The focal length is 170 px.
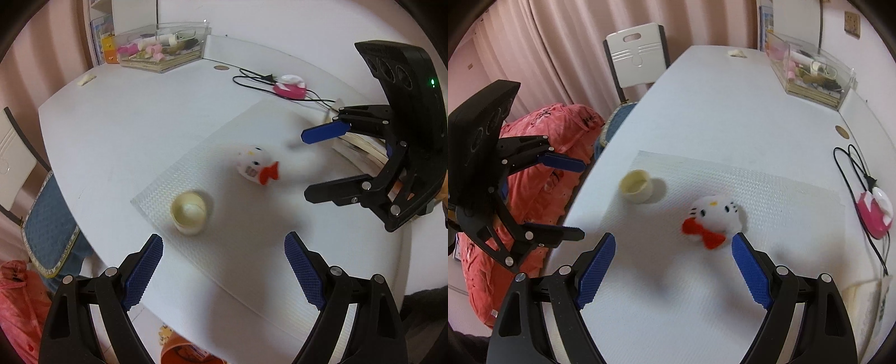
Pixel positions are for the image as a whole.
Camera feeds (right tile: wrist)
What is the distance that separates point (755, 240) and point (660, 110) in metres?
0.316

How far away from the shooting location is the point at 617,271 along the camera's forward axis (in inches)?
7.46

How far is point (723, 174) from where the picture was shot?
238mm

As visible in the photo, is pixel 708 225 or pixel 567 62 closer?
pixel 708 225

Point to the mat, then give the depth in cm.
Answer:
(770,196), 20.7 cm

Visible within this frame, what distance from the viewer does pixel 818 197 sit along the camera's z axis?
0.619 ft

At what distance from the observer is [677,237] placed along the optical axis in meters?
0.202

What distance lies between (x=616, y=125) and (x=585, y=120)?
16.84 inches

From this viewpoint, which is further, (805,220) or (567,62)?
(567,62)

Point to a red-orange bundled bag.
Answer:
(540, 173)

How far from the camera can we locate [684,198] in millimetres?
228

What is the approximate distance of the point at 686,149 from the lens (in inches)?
10.89

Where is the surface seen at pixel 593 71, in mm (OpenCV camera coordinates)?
(-644, -981, 1082)

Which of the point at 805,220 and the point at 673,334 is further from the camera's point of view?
the point at 805,220

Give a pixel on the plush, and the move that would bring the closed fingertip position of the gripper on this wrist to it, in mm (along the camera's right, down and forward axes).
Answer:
(714,221), offset (45, -3, 47)

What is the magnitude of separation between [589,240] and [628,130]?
0.748ft

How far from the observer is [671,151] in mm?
279

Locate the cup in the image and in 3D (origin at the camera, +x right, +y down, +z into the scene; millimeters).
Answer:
(637, 186), at (-47, -5, 238)

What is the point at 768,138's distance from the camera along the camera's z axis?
0.865 ft

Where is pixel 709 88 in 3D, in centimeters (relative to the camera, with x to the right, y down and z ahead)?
(10.1, -26.1, 38.1)

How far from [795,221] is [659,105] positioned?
0.357m
